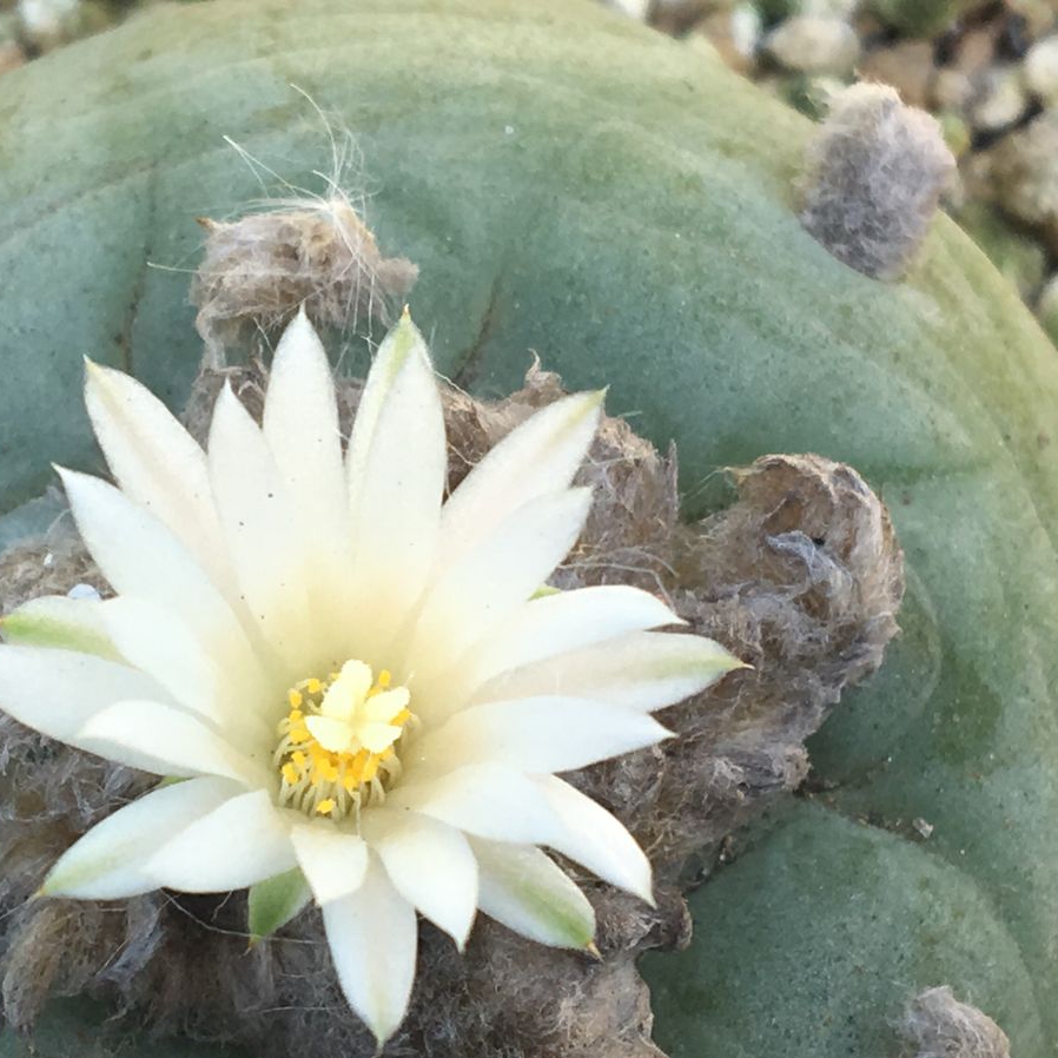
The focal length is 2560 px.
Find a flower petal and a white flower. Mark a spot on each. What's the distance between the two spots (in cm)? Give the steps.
Flower petal: at (395, 473), depth: about 8.5 cm
White flower: at (345, 666), depth: about 8.3 cm
Offset across the image: about 0.7 cm
Depth offset = 8.5 - 8.3 = 0.2 cm
Straight-line distance = sqrt(offset across the image^2 + depth offset^2) = sqrt(0.7^2 + 0.2^2) = 0.7 cm
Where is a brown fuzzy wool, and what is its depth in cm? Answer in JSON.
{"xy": [667, 794], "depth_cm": 9.4}
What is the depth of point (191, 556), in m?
0.084
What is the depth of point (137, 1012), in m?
0.100
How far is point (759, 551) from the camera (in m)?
0.096
